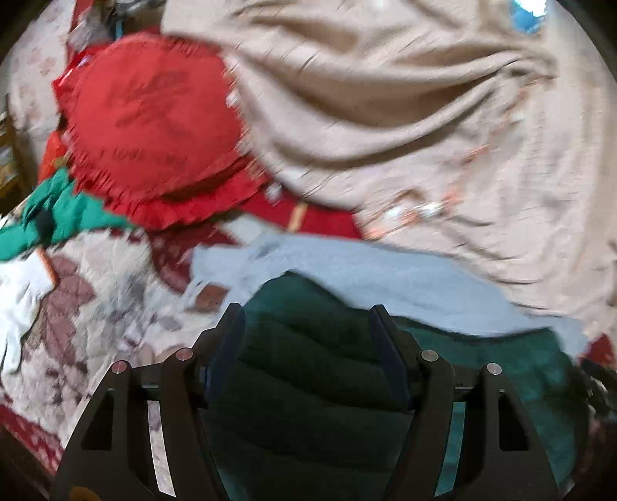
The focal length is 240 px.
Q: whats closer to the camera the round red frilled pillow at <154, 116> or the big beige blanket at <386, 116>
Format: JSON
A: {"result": "round red frilled pillow"}
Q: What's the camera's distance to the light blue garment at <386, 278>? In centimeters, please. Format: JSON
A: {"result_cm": 30.0}
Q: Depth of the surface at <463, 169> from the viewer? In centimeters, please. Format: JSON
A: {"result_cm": 29.5}
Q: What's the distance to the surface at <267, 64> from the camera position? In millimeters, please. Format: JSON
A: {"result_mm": 259}
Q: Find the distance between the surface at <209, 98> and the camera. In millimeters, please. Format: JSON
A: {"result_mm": 270}
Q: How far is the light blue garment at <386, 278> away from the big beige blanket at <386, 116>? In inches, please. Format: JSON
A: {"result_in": 9.3}
